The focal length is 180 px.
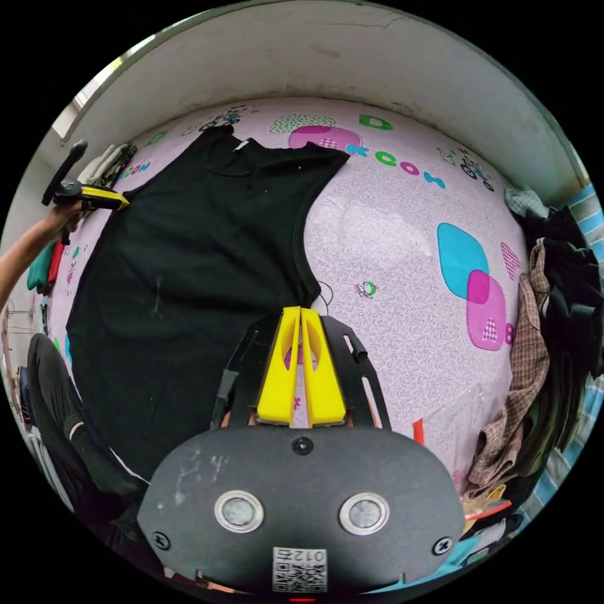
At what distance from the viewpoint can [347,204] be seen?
0.743 ft

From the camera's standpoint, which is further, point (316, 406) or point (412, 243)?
point (412, 243)

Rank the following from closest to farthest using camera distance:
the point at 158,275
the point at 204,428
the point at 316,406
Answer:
the point at 316,406 → the point at 204,428 → the point at 158,275

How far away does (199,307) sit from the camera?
8.01 inches

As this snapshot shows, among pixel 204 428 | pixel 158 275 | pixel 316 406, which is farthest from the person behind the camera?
pixel 158 275

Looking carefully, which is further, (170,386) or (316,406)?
(170,386)

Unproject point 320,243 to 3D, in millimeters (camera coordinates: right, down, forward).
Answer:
(22, -80, 217)

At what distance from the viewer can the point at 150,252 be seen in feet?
0.70

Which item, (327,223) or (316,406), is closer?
(316,406)

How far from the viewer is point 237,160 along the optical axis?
0.807ft

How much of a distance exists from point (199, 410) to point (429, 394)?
1.008 feet

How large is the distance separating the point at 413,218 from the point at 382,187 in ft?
0.23

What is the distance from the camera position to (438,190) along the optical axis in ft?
0.77

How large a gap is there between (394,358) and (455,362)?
0.364 feet

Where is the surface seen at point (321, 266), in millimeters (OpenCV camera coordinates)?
(23, -49, 212)

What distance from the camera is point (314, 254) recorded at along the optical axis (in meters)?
0.21

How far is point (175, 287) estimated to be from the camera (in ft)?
0.68

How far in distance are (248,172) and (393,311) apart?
0.31m

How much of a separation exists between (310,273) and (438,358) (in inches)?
8.19

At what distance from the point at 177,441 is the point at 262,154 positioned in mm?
496

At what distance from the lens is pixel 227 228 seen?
8.61 inches

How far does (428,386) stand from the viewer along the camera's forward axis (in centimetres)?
18.7

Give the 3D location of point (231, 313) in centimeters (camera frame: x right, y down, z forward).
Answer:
(-8.6, 0.8, 20.3)
